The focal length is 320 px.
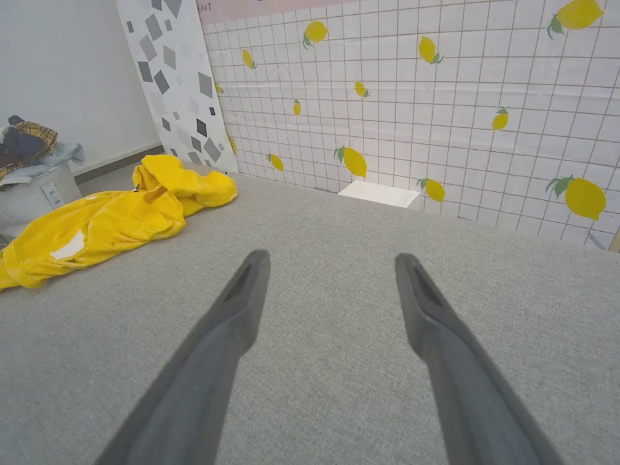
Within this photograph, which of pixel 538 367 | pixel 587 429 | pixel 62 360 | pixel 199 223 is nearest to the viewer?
pixel 587 429

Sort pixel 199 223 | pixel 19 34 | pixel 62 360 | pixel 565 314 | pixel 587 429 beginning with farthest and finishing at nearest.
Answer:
pixel 19 34 → pixel 199 223 → pixel 62 360 → pixel 565 314 → pixel 587 429

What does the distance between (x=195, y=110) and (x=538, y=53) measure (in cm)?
117.6

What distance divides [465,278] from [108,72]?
2.021m

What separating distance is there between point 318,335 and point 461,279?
13.4cm

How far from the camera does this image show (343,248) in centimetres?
33.1

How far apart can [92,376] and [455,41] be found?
83.6cm

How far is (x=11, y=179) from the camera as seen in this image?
1.122m

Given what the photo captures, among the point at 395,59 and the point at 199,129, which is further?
the point at 199,129

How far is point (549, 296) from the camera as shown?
247 millimetres

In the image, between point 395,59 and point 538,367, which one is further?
point 395,59

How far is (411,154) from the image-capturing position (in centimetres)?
86.3

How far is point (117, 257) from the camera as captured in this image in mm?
375

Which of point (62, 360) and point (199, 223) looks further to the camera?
point (199, 223)

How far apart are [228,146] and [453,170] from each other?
0.876 metres

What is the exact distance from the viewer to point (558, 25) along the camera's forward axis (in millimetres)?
563

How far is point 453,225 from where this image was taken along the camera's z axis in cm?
35.3

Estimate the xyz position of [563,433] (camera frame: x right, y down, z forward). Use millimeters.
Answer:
(138, 110, 164)

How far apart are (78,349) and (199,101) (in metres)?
1.213

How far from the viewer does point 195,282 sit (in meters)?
0.312

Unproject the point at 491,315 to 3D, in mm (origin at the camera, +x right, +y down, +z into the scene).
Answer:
(138, 63, 237)

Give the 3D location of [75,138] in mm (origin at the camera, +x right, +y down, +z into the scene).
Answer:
(-1210, -485, 1649)

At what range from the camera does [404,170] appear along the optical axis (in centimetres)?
89.9
